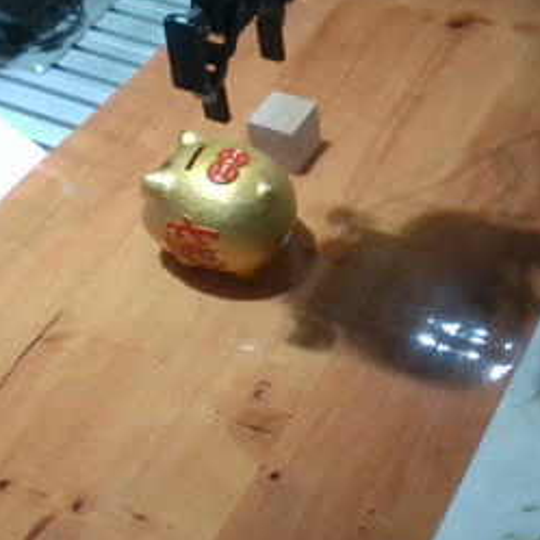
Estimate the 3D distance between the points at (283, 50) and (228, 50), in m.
0.097
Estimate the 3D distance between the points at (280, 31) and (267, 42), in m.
0.018
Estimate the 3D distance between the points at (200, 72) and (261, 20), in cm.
11.7
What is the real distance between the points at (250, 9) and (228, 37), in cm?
4.0
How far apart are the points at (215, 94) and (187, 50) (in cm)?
5.6
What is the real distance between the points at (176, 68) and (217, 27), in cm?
4.4
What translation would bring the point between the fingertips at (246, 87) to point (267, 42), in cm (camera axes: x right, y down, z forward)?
1.7, -4.2, 1.3
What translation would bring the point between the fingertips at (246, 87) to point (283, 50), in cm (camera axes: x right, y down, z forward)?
3.0, -3.4, 1.5
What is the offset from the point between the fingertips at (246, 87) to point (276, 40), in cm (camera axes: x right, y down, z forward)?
2.5, -4.2, 0.7
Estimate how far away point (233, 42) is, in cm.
76.5
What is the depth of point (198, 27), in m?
0.724
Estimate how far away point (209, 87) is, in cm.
77.3
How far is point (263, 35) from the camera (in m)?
0.848
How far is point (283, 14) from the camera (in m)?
0.829
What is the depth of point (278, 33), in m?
0.838
